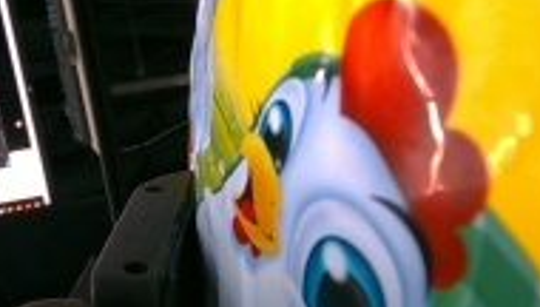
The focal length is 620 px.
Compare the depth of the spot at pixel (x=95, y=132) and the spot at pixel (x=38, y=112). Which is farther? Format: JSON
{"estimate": "spot at pixel (x=38, y=112)"}

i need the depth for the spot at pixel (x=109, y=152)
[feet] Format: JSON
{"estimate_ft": 4.3}

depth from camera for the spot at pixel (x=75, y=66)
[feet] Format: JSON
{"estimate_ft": 4.8}

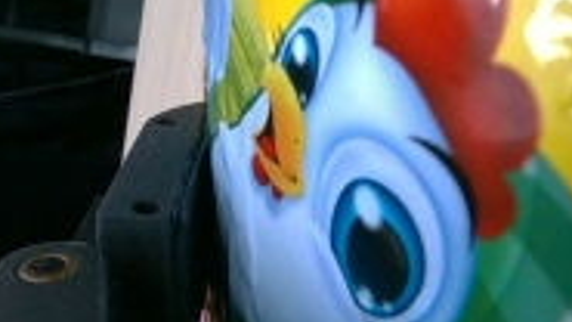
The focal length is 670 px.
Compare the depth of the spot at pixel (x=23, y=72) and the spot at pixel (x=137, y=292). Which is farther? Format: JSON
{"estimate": "spot at pixel (x=23, y=72)"}

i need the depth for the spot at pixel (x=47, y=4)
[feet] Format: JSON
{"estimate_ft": 6.6}

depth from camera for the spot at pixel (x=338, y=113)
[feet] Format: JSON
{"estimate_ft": 0.2}

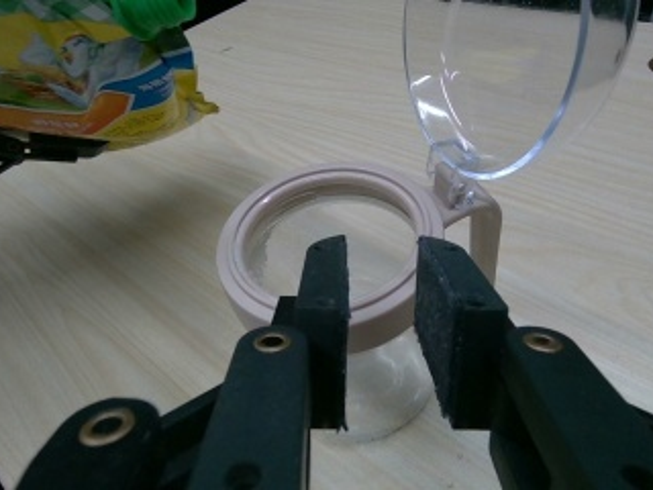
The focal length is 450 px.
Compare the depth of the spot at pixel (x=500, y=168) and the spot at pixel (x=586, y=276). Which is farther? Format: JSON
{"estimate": "spot at pixel (x=586, y=276)"}

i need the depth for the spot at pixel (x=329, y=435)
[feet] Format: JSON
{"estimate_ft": 0.7}

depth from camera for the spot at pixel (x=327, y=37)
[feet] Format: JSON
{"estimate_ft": 1.7}

